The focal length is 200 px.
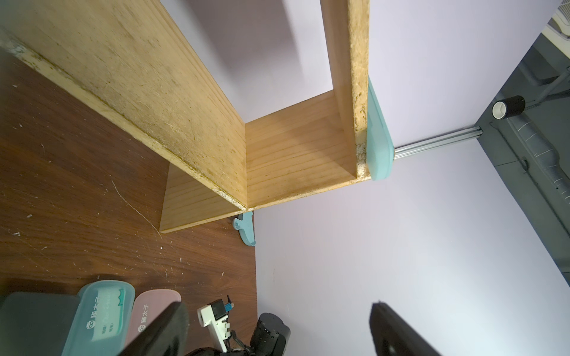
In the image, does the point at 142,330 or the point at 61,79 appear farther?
the point at 142,330

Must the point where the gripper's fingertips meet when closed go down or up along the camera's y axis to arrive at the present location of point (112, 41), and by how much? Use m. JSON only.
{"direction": "up", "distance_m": 0.185}

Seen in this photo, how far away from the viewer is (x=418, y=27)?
44.7 cm

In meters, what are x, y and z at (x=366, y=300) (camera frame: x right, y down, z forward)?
(0.273, 0.339, 0.679)

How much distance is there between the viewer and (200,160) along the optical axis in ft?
0.91

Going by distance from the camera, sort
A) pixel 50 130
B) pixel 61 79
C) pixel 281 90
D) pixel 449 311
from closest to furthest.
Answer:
pixel 61 79 < pixel 50 130 < pixel 281 90 < pixel 449 311

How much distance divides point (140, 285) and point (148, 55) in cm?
36.0

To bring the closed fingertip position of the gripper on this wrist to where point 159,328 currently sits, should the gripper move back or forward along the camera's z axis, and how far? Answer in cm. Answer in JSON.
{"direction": "back", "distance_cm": 2.0}

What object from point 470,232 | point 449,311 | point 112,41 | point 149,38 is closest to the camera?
point 112,41

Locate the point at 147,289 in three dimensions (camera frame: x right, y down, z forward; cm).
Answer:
(-26.5, 17.2, 38.3)

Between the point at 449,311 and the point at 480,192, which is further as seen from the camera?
the point at 480,192

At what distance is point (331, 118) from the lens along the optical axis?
373mm

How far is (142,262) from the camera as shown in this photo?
1.272ft

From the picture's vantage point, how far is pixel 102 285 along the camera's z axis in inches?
11.99

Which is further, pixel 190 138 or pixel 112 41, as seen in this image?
pixel 190 138

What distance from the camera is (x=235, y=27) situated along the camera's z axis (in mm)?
411

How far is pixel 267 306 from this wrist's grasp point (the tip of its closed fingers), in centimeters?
76.6

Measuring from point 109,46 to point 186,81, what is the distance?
103 mm

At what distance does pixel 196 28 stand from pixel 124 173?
311 mm

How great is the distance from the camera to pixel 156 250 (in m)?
0.42

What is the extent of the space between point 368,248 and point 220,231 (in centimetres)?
52.3

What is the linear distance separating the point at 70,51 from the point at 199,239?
458 mm

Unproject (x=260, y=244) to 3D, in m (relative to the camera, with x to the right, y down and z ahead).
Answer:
(-0.108, 0.207, 0.868)

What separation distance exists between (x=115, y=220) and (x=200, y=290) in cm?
25.7

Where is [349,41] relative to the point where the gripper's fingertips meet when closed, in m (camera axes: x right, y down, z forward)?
(0.047, -0.155, 0.052)

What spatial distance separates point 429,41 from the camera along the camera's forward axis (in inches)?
18.75

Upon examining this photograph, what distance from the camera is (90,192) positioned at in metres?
0.33
